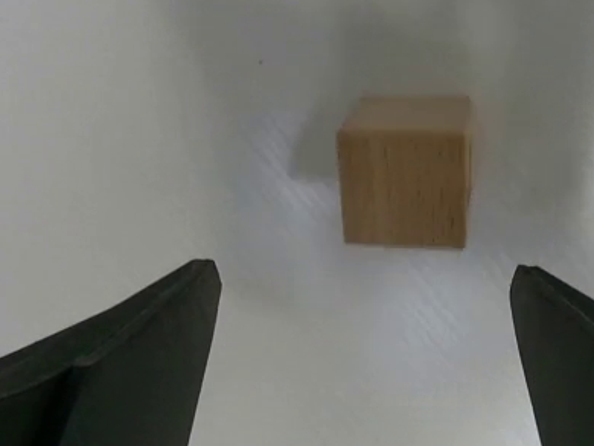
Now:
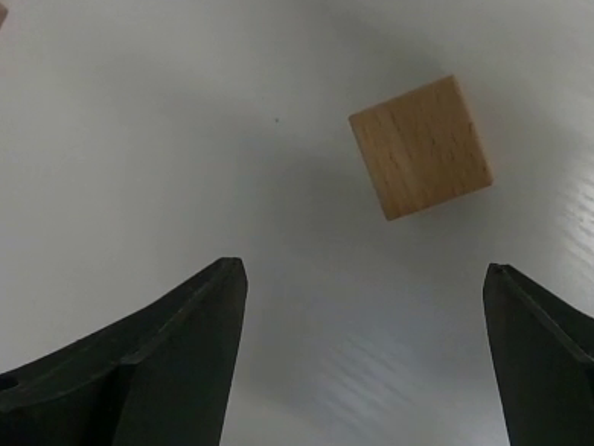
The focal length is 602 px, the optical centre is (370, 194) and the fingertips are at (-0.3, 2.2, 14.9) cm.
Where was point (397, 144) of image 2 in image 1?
[379, 178]
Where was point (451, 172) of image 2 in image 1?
[426, 225]
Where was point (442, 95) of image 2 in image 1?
[446, 150]
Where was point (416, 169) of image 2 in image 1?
[391, 209]
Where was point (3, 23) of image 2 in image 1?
out of view
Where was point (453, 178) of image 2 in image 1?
[425, 231]
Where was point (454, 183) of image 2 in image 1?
[425, 235]
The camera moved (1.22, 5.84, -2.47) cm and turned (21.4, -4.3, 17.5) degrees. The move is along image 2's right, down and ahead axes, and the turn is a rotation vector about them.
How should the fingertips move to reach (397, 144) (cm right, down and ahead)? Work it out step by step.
Same point in image 1: (379, 178)
Lens distortion: small
With the camera's turn undone = (379, 178) rotated by (-21.4, 4.3, -17.5) degrees = (456, 399)
Parallax in y = 399 - 144 = 255 px
Pixels from centre = 399 - 194 = 205 px
Depth = (focal length × move down - pixels from centre × move ahead) / parallax = (602 × 5.84 - 205 × (-2.47)) / 255 = (3515.68 - (-506.35)) / 255 = 4022.03 / 255 = 15.8 cm
Right of the camera = (x - centre x) × depth / focal length = (397 - 370) × 15.8 / 602 = 0.7 cm
Down from the camera = (y - centre y) × depth / focal length = (144 - 194) × 15.8 / 602 = -1.3 cm
From the fingertips = (right, down, depth) - fingertips = (0.7, -1.3, 15.8) - (-0.3, 2.2, 14.9) = (1.0, -3.5, 0.9) cm
Between the fingers? no
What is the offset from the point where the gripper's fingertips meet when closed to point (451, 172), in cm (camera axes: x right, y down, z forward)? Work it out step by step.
Same point in image 1: (426, 225)
Lens distortion: small
With the camera's turn undone = (426, 225) rotated by (-21.4, 4.3, -17.5) degrees = (523, 436)
Parallax in y = 436 - 172 = 264 px
Pixels from centre = 436 - 194 = 242 px
Depth = (focal length × move down - pixels from centre × move ahead) / parallax = (602 × 5.84 - 242 × (-2.47)) / 264 = (3515.68 - (-597.74)) / 264 = 4113.42 / 264 = 15.6 cm
Right of the camera = (x - centre x) × depth / focal length = (451 - 370) × 15.6 / 602 = 2.1 cm
Down from the camera = (y - centre y) × depth / focal length = (172 - 194) × 15.6 / 602 = -0.6 cm
From the fingertips = (right, down, depth) - fingertips = (2.1, -0.6, 15.6) - (-0.3, 2.2, 14.9) = (2.4, -2.8, 0.7) cm
Between the fingers? no
